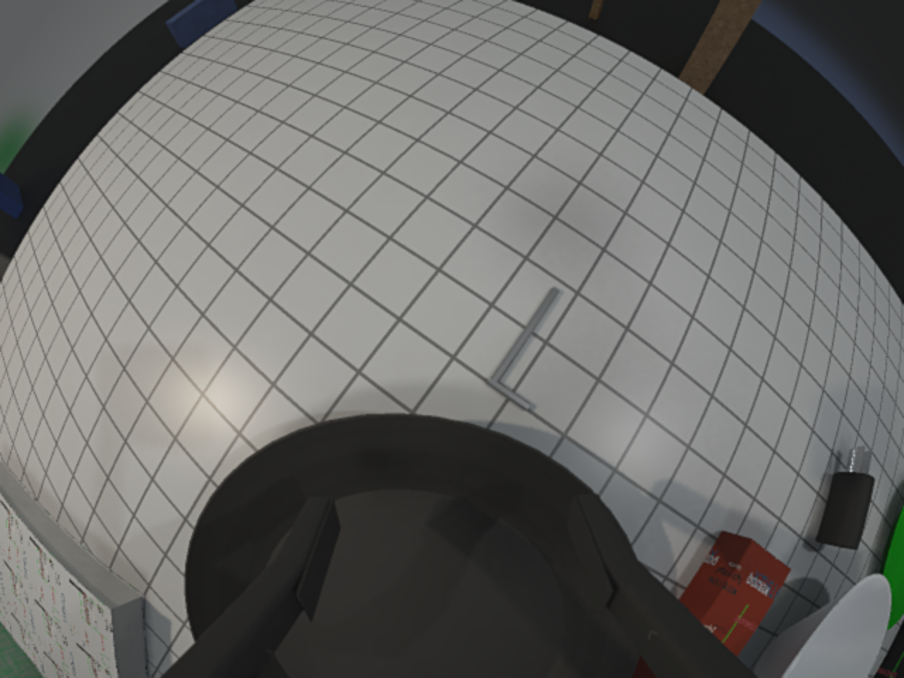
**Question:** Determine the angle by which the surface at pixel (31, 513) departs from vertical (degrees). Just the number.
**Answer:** 0

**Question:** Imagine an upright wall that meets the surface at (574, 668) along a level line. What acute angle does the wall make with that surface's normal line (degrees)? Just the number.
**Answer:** 33

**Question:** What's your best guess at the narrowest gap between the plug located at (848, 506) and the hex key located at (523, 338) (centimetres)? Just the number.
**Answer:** 22

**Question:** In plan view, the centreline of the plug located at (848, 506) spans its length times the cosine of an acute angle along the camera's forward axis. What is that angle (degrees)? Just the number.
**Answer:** 23

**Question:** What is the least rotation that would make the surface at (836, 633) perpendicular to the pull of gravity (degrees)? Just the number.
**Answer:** 47

